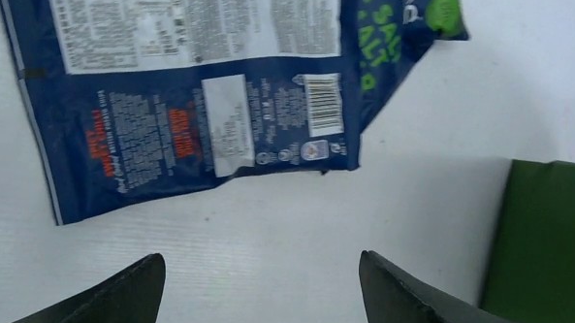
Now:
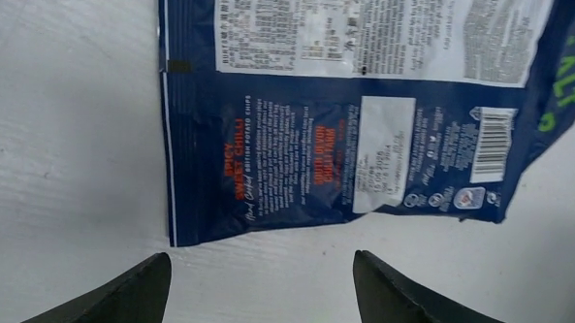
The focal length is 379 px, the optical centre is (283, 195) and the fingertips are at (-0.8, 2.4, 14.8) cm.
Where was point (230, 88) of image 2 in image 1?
[83, 86]
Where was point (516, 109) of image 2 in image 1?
[338, 73]
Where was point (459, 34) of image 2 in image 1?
[266, 19]
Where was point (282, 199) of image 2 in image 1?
[150, 172]
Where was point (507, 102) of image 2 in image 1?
[328, 68]
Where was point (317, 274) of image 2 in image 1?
[204, 239]
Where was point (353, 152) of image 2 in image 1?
[205, 127]
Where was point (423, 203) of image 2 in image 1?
[274, 159]
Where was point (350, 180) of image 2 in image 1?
[209, 150]
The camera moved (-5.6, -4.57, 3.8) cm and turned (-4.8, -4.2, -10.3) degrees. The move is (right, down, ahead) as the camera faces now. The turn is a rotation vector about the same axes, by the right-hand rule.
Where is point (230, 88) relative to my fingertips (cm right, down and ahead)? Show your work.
In image 1: (83, 86)
Lens distortion: small
With the camera's turn undone = (83, 86) rotated by (4.8, 4.2, 10.3) degrees = (137, 23)
Disparity in x = 137 - 230 = -93 px
Pixels from centre = 137 - 283 = -146 px
Depth = (focal length * move right - pixels from centre * move ahead) / disparity = (379 * (-5.6) - (-146) * 3.8) / (-93) = (-2122.4 - (-554.8)) / (-93) = -1567.6 / (-93) = 16.9 cm
Right of the camera = (x - centre x) * depth / focal length = (230 - 283) * 16.9 / 379 = -2.4 cm
Down from the camera = (y - centre y) * depth / focal length = (88 - 195) * 16.9 / 379 = -4.8 cm
Offset = (right, down, depth) - fingertips = (-2.4, -4.8, 16.9) - (-0.8, 2.4, 14.8) = (-1.6, -7.2, 2.1) cm
Between the fingers? no
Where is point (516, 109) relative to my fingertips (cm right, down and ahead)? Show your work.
In image 1: (338, 73)
Lens distortion: small
With the camera's turn undone = (338, 73) rotated by (4.8, 4.2, 10.3) degrees = (394, 50)
Disparity in x = 394 - 516 = -122 px
Pixels from centre = 394 - 283 = 111 px
Depth = (focal length * move right - pixels from centre * move ahead) / disparity = (379 * (-5.6) - 111 * 3.8) / (-122) = (-2122.4 - 421.8) / (-122) = -2544.2 / (-122) = 20.9 cm
Right of the camera = (x - centre x) * depth / focal length = (516 - 283) * 20.9 / 379 = 12.8 cm
Down from the camera = (y - centre y) * depth / focal length = (109 - 195) * 20.9 / 379 = -4.7 cm
Offset = (right, down, depth) - fingertips = (12.8, -4.7, 20.9) - (-0.8, 2.4, 14.8) = (13.6, -7.1, 6.1) cm
Between the fingers? no
